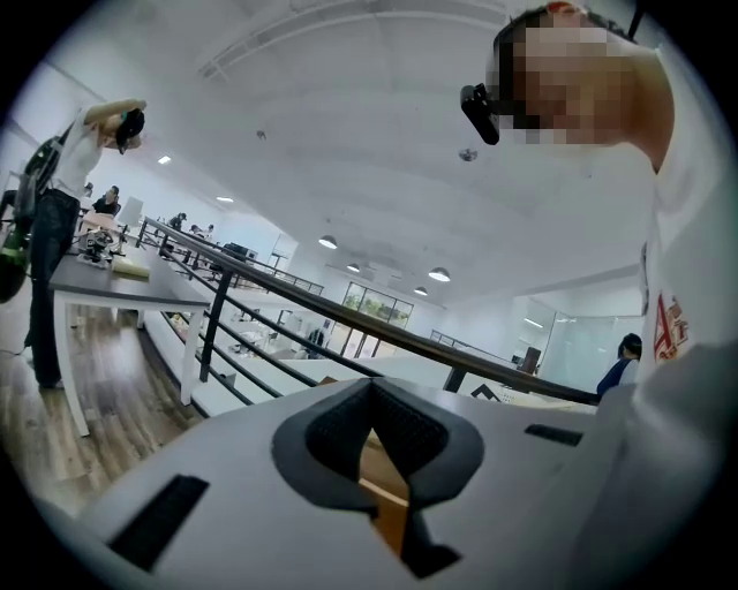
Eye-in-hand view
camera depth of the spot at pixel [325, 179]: 3.9 m
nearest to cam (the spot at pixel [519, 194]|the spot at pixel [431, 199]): the spot at pixel [519, 194]
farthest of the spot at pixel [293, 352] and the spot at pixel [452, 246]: the spot at pixel [293, 352]
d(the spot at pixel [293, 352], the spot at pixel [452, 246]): 8.1 m
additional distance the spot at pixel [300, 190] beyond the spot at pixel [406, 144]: 2.0 m
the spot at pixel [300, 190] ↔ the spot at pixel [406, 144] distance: 3.3 m
